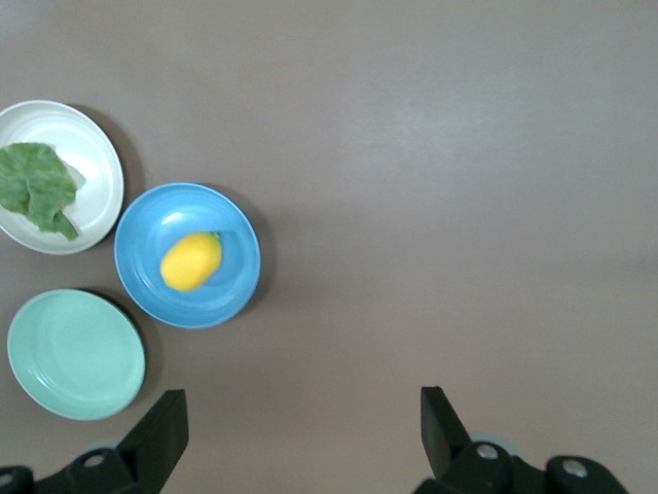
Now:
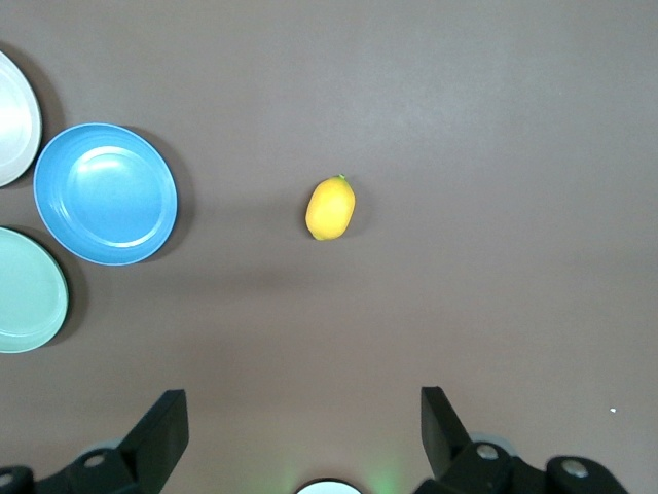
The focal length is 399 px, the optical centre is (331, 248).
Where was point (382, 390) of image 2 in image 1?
hidden
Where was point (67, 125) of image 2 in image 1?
[147, 186]
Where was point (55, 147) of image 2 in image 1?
[136, 209]
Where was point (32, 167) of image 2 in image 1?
[113, 229]
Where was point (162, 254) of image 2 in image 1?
[241, 314]
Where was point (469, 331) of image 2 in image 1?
[573, 390]
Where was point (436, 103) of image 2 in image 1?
[532, 147]
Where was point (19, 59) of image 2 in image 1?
[104, 123]
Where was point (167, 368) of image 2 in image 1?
[243, 432]
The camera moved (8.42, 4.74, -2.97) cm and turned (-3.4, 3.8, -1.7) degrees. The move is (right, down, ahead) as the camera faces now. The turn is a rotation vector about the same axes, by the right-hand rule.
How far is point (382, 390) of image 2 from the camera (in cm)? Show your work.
Same point in image 1: hidden, so can't triangulate
Depth by eye ~ 65.1 cm
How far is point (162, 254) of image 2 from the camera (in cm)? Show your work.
Same point in image 1: (241, 314)
Lens distortion: small
Without the rotation = (241, 314) rotated by (3.4, -3.8, 1.7) degrees = (212, 288)
Parallax in x = 212 - 162 = 50 px
Pixels from centre = 212 - 331 = -119 px
Depth = (focal length * move right - pixels from centre * move ahead) / parallax = (399 * 8.42 - (-119) * (-2.97)) / 50 = (3359.58 - 353.43) / 50 = 3006.15 / 50 = 60.1 cm
